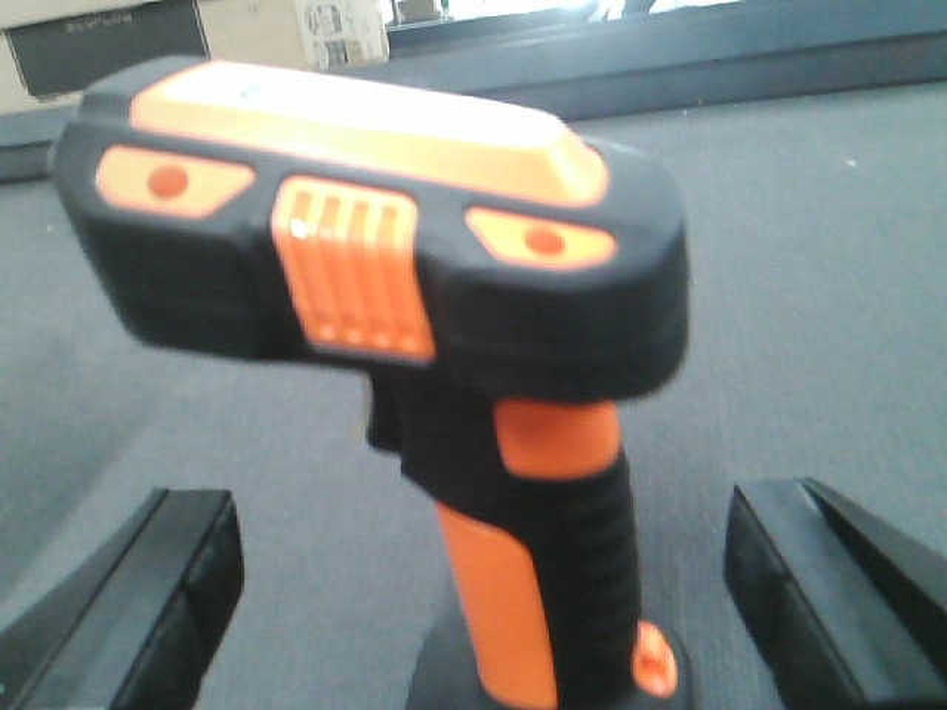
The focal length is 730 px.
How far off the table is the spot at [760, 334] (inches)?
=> 0.0
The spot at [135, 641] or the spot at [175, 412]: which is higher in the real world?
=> spot at [135, 641]
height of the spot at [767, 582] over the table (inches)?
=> 4.5
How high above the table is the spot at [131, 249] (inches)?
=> 6.3
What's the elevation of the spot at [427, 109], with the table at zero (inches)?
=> 6.6
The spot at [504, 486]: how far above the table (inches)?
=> 4.0
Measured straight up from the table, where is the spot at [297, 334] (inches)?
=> 5.7
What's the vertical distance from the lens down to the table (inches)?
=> 7.7
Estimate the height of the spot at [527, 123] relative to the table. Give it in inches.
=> 6.5
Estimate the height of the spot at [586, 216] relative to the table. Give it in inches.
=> 6.1
